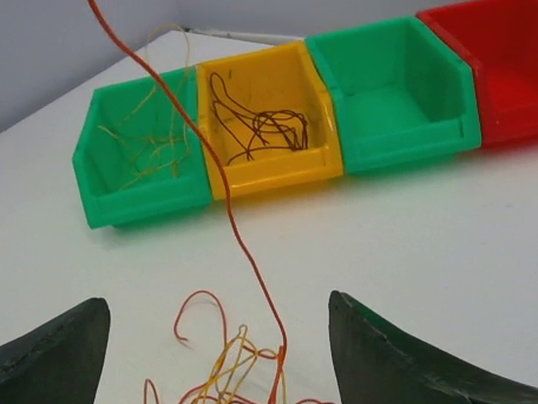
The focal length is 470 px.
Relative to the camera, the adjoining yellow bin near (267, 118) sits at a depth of 52.9 centimetres.
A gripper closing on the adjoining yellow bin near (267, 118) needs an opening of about 11.5 centimetres.
